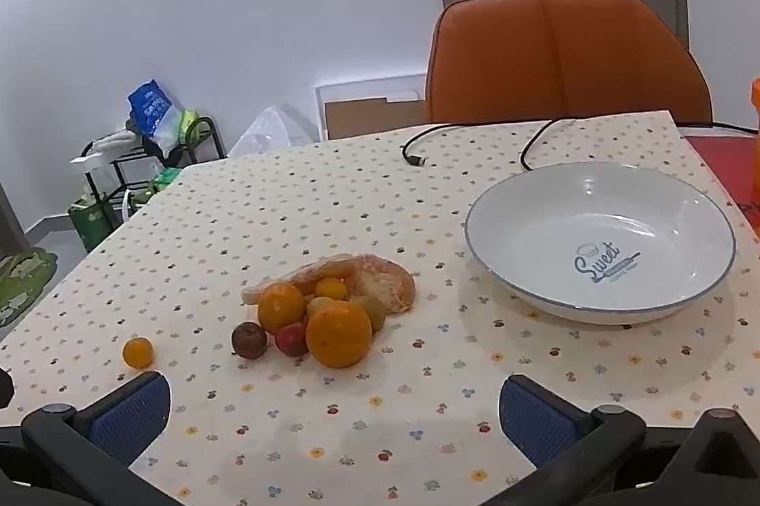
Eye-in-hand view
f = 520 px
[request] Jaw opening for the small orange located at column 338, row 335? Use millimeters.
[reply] 41 millimeters
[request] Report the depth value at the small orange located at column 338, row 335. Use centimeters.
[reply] 31.4 centimeters
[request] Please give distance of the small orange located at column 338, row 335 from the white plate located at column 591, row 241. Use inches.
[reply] 8.5 inches
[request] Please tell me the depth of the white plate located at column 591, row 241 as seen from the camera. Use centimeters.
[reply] 36.9 centimeters
